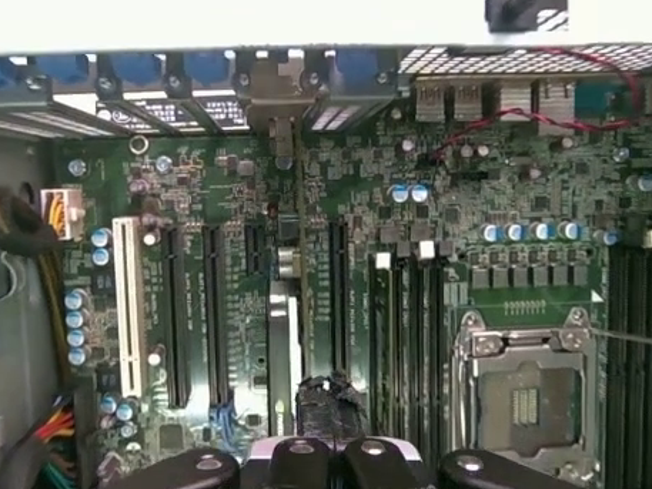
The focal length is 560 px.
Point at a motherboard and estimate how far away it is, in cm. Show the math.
Pixel: (378, 261)
Edges: (64, 280), (608, 280)
Apparent size = 608 - 64 = 544 px
Actual size ~ 27.4 cm
Distance = focal length * actual size / apparent size = 560 * 27.4 / 544 = 28.2 cm
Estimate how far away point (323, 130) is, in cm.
26.4
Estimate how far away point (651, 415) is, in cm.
29.3
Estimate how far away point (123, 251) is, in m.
0.26
